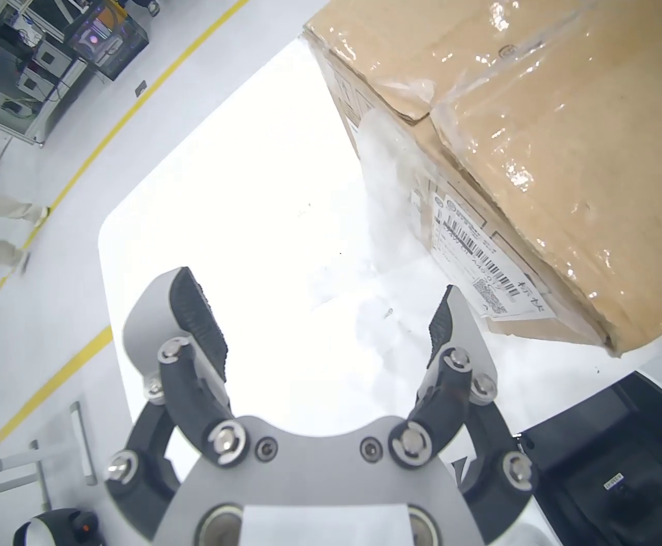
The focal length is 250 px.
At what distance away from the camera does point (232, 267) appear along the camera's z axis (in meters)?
0.349

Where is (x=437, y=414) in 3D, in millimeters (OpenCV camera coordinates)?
(32, 38, 65)

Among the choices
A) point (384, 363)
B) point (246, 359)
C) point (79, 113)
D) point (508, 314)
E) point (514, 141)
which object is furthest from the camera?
point (79, 113)

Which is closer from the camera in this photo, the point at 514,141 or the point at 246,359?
the point at 514,141

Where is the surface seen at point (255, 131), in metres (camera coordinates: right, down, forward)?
(-0.103, -0.225, 0.378)

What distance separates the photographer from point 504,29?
0.340 feet

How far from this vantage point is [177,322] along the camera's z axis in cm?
8.1

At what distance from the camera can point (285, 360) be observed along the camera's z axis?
0.297 metres

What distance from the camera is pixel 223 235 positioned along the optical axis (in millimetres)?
366

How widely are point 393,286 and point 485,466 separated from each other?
8.14 inches

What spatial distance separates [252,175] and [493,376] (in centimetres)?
37.4

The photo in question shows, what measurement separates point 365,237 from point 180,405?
0.252 meters

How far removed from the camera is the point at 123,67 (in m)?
1.820

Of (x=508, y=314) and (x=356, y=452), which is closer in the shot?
(x=356, y=452)

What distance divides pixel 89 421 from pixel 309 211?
6.101ft

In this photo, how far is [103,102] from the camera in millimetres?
1829

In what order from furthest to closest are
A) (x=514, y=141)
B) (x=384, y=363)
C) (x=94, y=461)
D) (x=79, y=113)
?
(x=79, y=113), (x=94, y=461), (x=384, y=363), (x=514, y=141)

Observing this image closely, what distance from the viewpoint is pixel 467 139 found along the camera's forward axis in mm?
102

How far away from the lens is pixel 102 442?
1224 mm

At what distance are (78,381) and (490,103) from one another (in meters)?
2.108

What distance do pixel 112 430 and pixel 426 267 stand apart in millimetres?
1742

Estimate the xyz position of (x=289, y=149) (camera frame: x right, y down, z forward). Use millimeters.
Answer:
(-45, -179, 347)

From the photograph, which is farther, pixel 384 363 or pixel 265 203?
pixel 265 203
